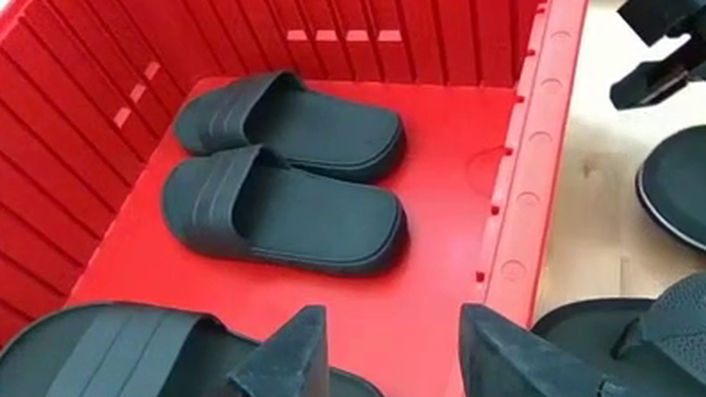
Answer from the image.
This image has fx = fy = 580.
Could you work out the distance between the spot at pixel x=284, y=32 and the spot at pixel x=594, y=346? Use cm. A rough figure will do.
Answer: roughly 38 cm
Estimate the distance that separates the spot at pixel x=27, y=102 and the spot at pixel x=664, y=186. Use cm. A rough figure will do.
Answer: roughly 50 cm
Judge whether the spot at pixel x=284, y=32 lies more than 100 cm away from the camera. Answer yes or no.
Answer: no
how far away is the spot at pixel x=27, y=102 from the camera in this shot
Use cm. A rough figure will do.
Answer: roughly 47 cm
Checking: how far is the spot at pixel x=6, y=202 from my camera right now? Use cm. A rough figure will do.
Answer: roughly 46 cm
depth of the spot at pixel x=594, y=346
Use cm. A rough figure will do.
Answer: roughly 37 cm
